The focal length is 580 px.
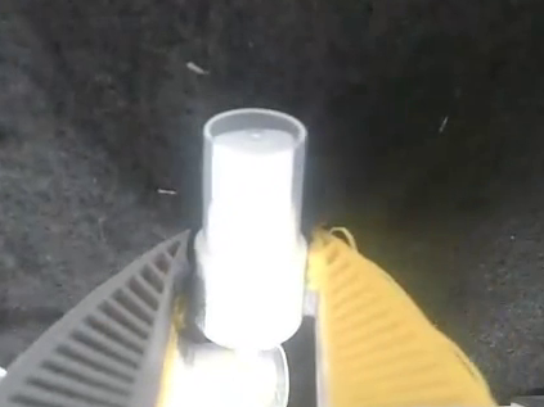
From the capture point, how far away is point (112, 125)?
0.114 meters

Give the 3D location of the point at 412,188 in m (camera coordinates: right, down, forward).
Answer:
(0.031, -0.003, 0.127)

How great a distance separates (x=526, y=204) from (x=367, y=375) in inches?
2.48

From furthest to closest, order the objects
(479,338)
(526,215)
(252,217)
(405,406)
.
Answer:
(479,338), (526,215), (252,217), (405,406)

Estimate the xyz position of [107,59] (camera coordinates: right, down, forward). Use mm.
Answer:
(-30, -26, 106)

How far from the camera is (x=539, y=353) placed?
0.546 ft

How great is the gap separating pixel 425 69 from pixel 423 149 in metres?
0.018

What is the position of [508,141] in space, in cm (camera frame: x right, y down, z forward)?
(4.9, -1.3, 12.1)

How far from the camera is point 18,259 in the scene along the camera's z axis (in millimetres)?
134

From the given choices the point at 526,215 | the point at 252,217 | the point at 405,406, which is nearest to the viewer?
the point at 405,406

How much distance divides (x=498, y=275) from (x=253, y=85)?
0.080 m

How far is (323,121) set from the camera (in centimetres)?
11.6

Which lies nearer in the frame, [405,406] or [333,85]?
[405,406]

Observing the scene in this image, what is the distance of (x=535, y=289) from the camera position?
0.150 metres

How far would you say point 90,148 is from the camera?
11.7cm

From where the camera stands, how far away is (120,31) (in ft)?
0.337

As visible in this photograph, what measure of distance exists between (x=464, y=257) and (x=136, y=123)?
83mm

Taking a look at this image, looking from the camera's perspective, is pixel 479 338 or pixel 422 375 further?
pixel 479 338

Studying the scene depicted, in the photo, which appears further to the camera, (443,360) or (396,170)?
(396,170)

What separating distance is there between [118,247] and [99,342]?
3.7 centimetres

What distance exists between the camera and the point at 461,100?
0.115 meters

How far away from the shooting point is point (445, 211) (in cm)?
13.2

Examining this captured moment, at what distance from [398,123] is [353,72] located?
1.5 centimetres
